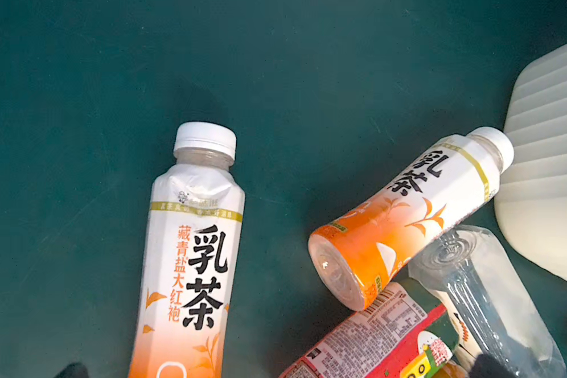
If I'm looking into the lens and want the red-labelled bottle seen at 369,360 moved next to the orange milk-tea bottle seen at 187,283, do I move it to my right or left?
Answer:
right
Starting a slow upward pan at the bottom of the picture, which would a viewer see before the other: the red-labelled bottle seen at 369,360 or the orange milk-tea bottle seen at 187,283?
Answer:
the red-labelled bottle
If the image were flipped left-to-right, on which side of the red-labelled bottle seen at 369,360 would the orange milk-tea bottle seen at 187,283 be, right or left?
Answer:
right
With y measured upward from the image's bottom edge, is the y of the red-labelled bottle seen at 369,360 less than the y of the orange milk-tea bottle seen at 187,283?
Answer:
yes
